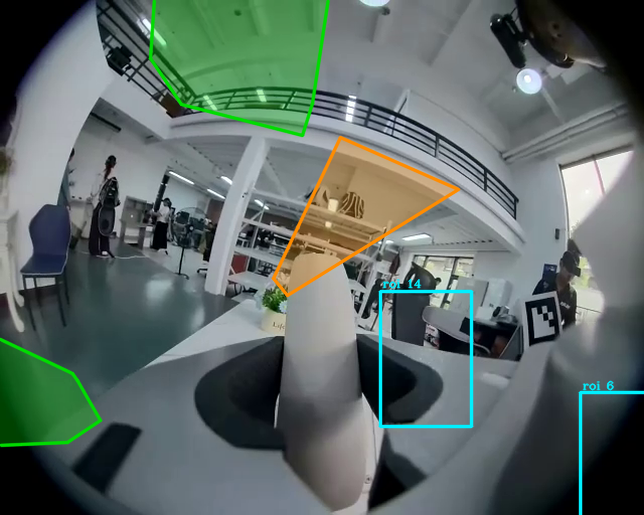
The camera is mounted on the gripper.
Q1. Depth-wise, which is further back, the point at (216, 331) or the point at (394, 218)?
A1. the point at (394, 218)

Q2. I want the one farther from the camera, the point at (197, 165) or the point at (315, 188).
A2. the point at (197, 165)

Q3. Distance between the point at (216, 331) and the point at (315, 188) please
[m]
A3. 1.97 m

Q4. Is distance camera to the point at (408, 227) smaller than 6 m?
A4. yes

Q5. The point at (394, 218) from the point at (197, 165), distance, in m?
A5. 5.81 m

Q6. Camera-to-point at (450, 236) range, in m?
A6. 3.17 m

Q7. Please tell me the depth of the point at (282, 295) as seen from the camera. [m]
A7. 0.43 m

